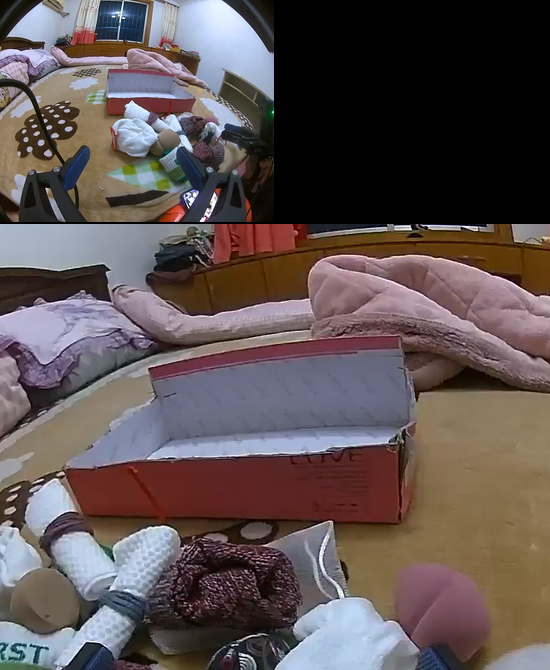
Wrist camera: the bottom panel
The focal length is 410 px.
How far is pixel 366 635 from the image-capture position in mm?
133

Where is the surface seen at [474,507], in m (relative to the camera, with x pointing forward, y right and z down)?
(0.235, 0.128, 0.034)

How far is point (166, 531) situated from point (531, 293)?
2.40m

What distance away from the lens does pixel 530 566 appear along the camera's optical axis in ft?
0.58

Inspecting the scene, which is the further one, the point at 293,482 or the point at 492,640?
the point at 293,482

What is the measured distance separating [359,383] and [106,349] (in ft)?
3.25

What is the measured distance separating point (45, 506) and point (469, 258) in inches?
94.16

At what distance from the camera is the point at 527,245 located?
1.74m

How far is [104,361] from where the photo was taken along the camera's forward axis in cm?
112.8

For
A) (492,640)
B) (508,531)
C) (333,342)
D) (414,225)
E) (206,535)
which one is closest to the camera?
(492,640)

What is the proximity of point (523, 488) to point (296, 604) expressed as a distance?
0.616 ft

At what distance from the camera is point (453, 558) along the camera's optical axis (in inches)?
7.81

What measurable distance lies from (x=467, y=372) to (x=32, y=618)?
53.6 centimetres

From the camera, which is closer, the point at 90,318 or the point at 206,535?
the point at 206,535

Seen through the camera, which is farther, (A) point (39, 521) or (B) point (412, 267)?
(B) point (412, 267)

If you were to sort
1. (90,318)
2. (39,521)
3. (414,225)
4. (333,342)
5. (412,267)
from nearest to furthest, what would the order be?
(39,521), (333,342), (412,267), (90,318), (414,225)

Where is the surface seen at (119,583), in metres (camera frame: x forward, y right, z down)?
(0.192, -0.082, 0.069)

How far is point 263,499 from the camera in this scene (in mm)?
256

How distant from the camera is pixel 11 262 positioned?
1506mm

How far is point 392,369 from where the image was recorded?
349 mm

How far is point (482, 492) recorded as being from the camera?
9.86 inches

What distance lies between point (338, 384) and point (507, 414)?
176mm

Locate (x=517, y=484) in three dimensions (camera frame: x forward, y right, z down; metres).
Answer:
(0.251, 0.171, 0.018)
